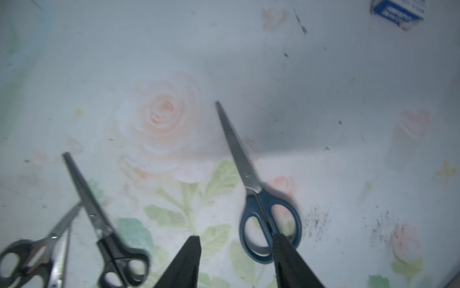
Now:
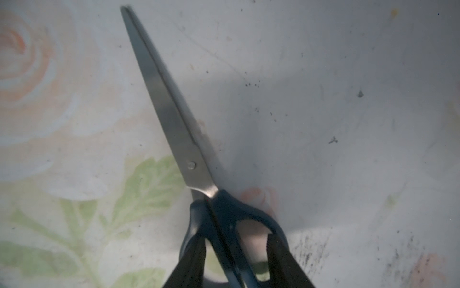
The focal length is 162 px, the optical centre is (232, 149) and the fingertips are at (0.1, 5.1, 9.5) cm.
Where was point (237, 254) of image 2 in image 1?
[272, 223]
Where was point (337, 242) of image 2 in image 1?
[335, 213]
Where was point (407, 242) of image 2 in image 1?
[384, 214]
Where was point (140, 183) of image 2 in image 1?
[220, 173]
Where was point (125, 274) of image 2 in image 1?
[209, 227]
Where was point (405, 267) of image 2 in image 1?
[386, 233]
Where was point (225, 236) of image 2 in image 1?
[265, 213]
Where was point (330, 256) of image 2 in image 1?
[331, 221]
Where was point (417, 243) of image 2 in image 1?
[392, 216]
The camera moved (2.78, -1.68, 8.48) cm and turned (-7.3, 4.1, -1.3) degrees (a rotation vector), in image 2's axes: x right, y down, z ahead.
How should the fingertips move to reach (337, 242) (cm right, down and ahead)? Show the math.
In image 1: (335, 213)
Lens distortion: small
Corrected for the turn = (335, 213) rotated by (7.3, -4.1, 1.3) degrees = (315, 190)
Parallax in y = 190 - 242 = -52 px
Pixels from centre = 190 - 149 = 41 px
Depth = (focal length × move down - pixels from centre × move ahead) / parallax = (162 × (-1.68) - 41 × 8.48) / (-52) = (-272.16 - 347.68) / (-52) = -619.84 / (-52) = 11.9 cm
Right of the camera ≈ 7.7 cm
Down from the camera ≈ 6.4 cm
From the fingertips = (right, down, depth) - fingertips = (7.7, 6.4, 11.9) - (0.1, 5.1, 9.5) = (7.6, 1.3, 2.4) cm
Between the fingers? no
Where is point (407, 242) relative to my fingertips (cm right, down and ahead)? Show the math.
In image 1: (384, 214)
Lens distortion: small
Corrected for the turn = (384, 214) rotated by (7.3, -4.1, 1.3) degrees = (357, 191)
Parallax in y = 191 - 242 = -51 px
Pixels from centre = 191 - 149 = 42 px
Depth = (focal length × move down - pixels from centre × move ahead) / parallax = (162 × (-1.68) - 42 × 8.48) / (-51) = (-272.16 - 356.16) / (-51) = -628.32 / (-51) = 12.3 cm
Right of the camera ≈ 13.4 cm
Down from the camera ≈ 6.6 cm
From the fingertips = (right, down, depth) - fingertips = (13.4, 6.6, 12.3) - (0.1, 5.1, 9.5) = (13.3, 1.5, 2.8) cm
Between the fingers? no
